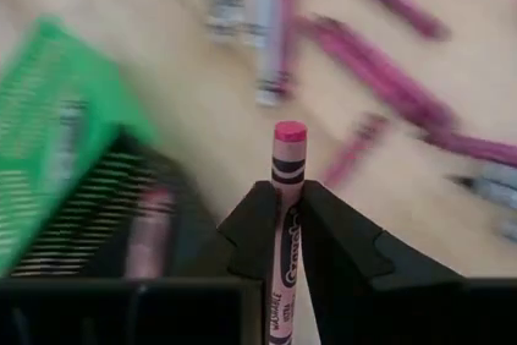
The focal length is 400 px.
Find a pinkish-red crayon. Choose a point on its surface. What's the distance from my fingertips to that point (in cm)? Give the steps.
Where the fingertips would meet: at (291, 195), depth: about 10.9 cm
Pinkish-red crayon: at (384, 67), depth: about 20.1 cm
Forward = object depth - fingertip depth = 20.1 - 10.9 = 9.2 cm
Right of the fingertips: about 5.6 cm
Down from the fingertips: about -4.9 cm
Straight-line distance = sqrt(forward^2 + right^2 + down^2) = sqrt(9.2^2 + 5.6^2 + (-4.9)^2) = 11.8 cm
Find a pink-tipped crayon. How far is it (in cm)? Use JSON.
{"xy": [397, 3], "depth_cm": 20.4}
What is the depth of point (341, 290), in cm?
7.4
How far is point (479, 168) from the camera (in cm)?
17.8
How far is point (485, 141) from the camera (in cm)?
17.7
